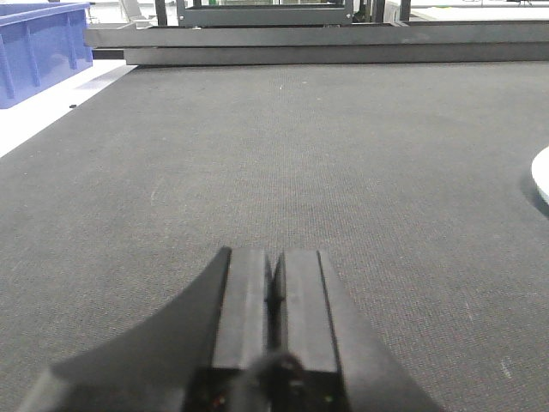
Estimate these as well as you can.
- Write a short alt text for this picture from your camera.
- Robot gripper over a nearly empty dark grey work surface.
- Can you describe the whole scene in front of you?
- My gripper's fingers point out over a wide, dark grey surface with a fabric-like texture, and most of it is empty. A white rounded object is cut off by the right edge of the view, and a blue plastic container sits at the upper left. Grey metal-looking bars run across the far side, with a bright background beyond them.
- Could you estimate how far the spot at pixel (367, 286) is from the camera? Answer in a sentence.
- The spot at pixel (367, 286) has a depth from the camera of 29.9 centimetres.
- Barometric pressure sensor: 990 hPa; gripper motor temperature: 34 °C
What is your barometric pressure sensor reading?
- My barometric pressure sensor reads 990 hPa.
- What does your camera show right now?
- It shows a mostly bare dark grey surface with my gripper at the bottom edge, a blue container at the upper left and part of a white rounded object at the right edge.
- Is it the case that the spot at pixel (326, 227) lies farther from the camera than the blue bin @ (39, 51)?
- nope
